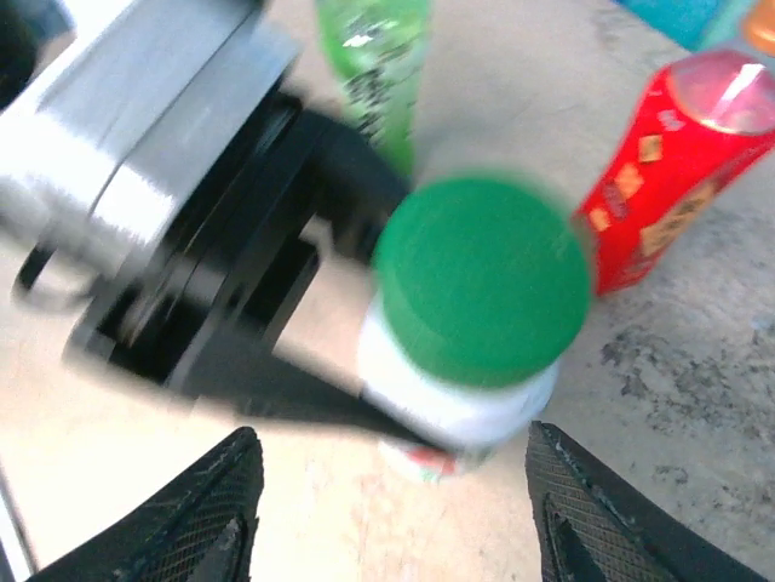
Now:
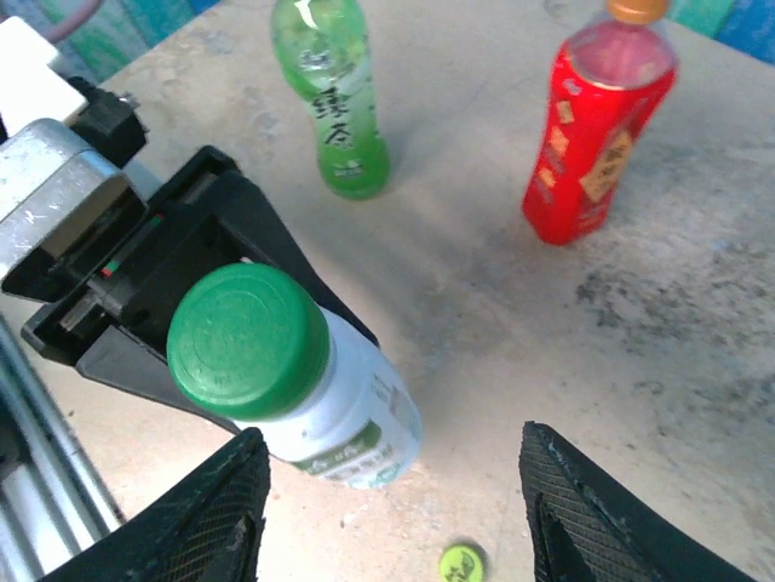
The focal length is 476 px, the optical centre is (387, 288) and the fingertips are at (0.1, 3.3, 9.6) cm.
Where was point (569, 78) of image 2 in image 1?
[668, 109]
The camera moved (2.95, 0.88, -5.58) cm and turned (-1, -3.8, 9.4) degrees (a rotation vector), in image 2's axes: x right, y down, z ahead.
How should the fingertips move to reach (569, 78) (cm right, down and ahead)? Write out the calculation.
Same point in image 1: (668, 109)
Lens distortion: small
With the camera's turn undone = (668, 109) rotated by (1, 3.8, -9.4) degrees = (679, 43)
Parallax in x = 679 − 569 = 110 px
Pixels from centre = 679 − 387 = 292 px
Depth = (focal length × move right − pixels from centre × move ahead) ÷ parallax = (476 × 2.95 − 292 × (-5.58)) ÷ 110 = (1404.2 − (-1629.36)) ÷ 110 = 3033.56 ÷ 110 = 27.6 cm
Right of the camera = (x − centre x) × depth ÷ focal length = (569 − 387) × 27.6 ÷ 476 = 10.6 cm
Down from the camera = (y − centre y) × depth ÷ focal length = (78 − 288) × 27.6 ÷ 476 = -12.2 cm
From the fingertips = (right, down, depth) − fingertips = (10.6, -12.2, 27.6) − (0.1, 3.3, 9.6) = (10.5, -15.5, 18.0) cm
Is that point where the fingertips would close? no
